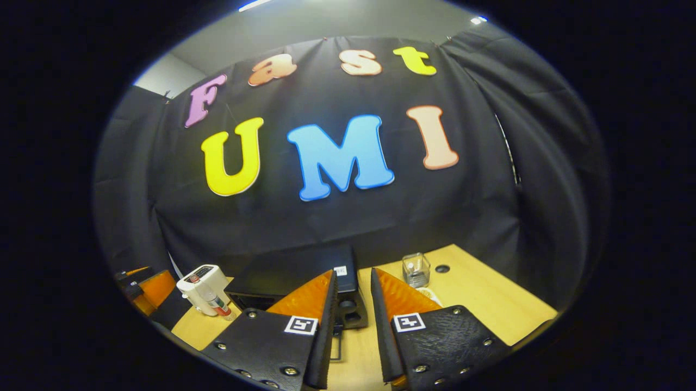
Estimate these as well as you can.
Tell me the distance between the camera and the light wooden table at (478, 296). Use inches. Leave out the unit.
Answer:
12.1
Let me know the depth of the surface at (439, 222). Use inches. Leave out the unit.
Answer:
24.9
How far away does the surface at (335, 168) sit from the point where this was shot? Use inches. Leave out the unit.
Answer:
23.4
